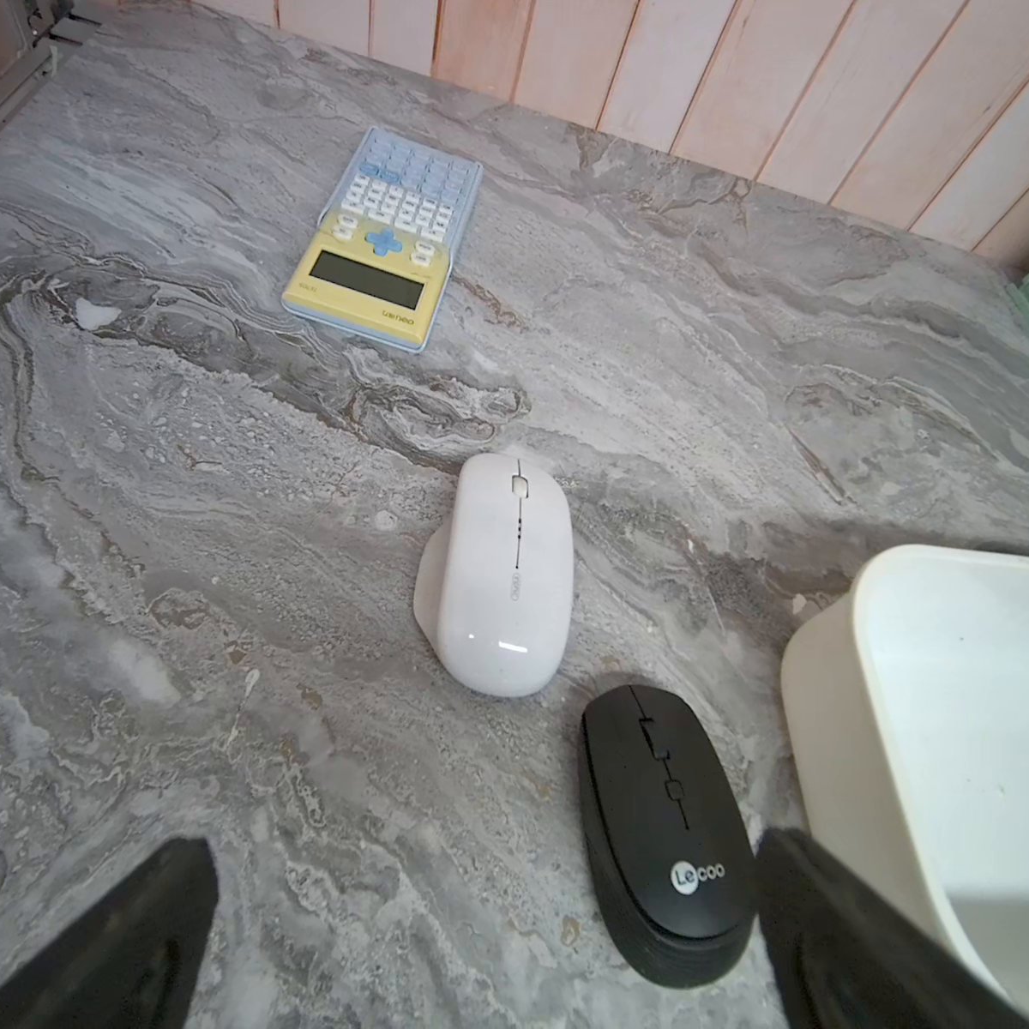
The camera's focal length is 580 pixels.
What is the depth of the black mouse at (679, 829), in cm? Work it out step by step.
True size ≈ 5.9 cm
Endpoints: (587, 859), (739, 811)
Apparent size = √((739 - 587)² + (859 - 811)²) = 159 px
Distance = focal length × true size / apparent size = 580 × 5.9 / 159 = 21.5 cm
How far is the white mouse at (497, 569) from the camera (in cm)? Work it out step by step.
True size ≈ 10.3 cm
Endpoints: (480, 692), (513, 457)
Apparent size = √((513 - 480)² + (692 - 457)²) = 237 px
Distance = focal length × true size / apparent size = 580 × 10.3 / 237 = 25.2 cm
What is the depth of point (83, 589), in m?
0.229
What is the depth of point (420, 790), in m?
0.221
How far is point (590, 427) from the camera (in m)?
0.321
